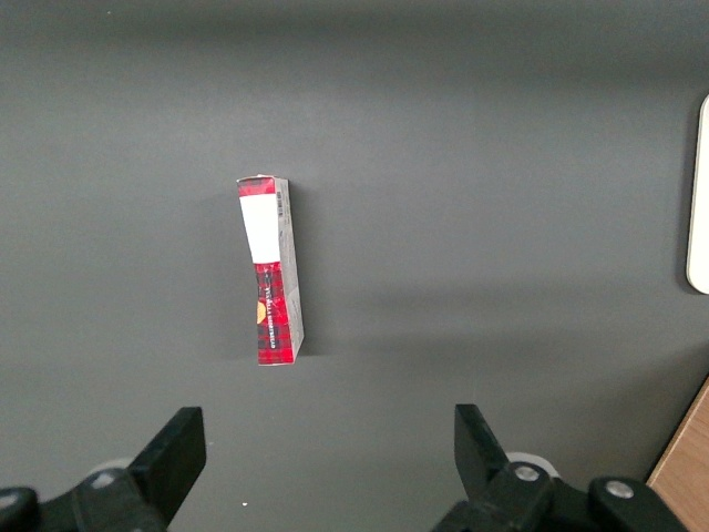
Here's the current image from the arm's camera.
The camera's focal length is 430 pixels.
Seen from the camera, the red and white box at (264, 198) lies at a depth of 44.1 cm.
